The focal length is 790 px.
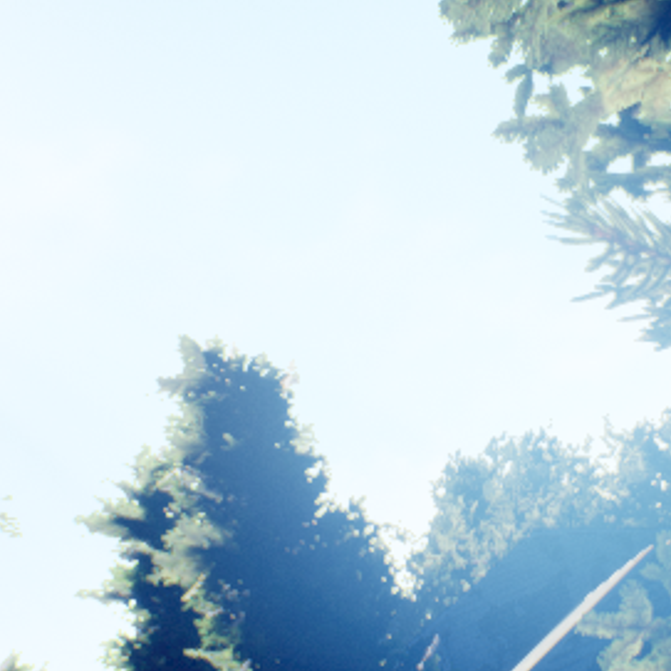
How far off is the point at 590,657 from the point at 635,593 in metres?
19.1

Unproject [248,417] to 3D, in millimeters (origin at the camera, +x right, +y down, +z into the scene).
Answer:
(-2003, 2107, 21102)

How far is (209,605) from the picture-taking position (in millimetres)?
21325

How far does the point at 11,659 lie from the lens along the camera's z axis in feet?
161

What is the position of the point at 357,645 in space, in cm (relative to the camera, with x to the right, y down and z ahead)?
(66, 733, 1889)

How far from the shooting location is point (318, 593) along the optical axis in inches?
750

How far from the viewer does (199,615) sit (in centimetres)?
4502

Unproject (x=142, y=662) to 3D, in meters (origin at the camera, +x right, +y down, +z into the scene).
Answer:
(-9.51, 17.05, 43.92)

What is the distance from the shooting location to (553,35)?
374 centimetres

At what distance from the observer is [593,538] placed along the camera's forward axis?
32011mm

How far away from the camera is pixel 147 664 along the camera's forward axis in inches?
1727

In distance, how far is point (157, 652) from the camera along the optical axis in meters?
42.5

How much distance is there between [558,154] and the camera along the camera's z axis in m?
3.80
